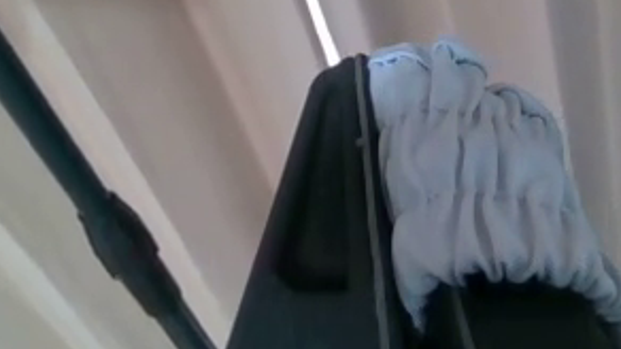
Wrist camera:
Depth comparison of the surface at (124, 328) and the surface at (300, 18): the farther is the surface at (124, 328).
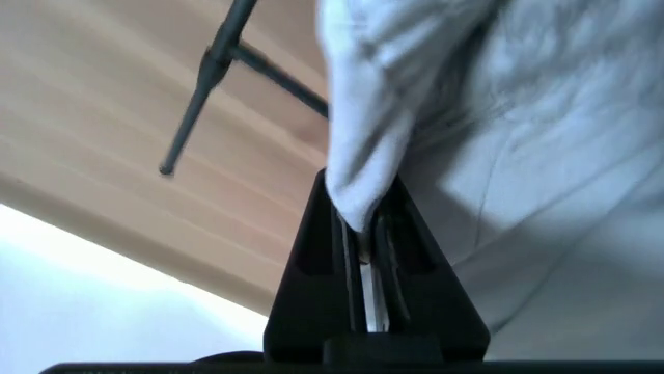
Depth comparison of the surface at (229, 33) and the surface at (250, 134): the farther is the surface at (250, 134).
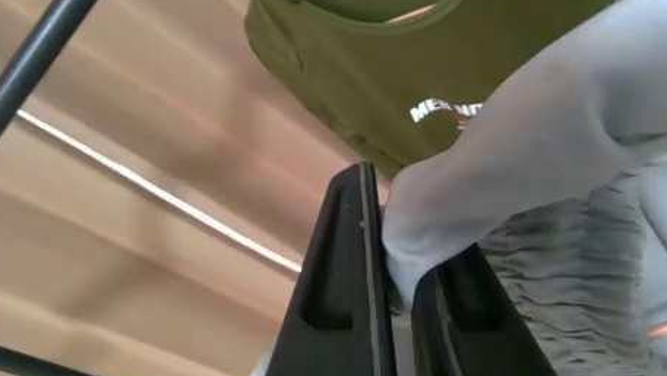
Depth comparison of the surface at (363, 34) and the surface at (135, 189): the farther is the surface at (135, 189).
